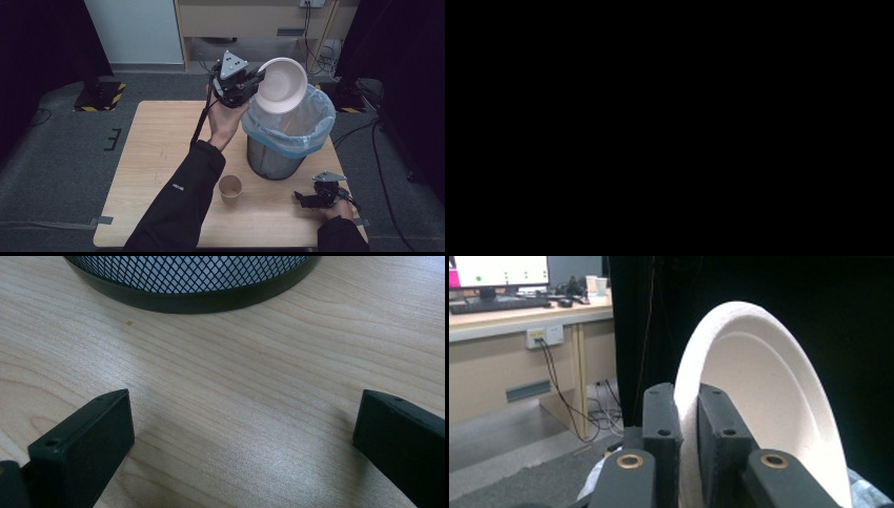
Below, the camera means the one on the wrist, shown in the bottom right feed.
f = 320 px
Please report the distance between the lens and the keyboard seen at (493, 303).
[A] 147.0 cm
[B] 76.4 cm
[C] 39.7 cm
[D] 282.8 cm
A

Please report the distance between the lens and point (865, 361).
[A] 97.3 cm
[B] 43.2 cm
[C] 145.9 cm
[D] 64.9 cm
A

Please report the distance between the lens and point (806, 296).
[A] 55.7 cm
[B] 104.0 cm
B

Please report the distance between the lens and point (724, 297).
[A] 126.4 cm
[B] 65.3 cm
A

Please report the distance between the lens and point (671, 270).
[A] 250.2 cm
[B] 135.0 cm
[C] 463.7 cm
B

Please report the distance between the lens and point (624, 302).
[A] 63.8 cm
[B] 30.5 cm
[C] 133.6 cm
C

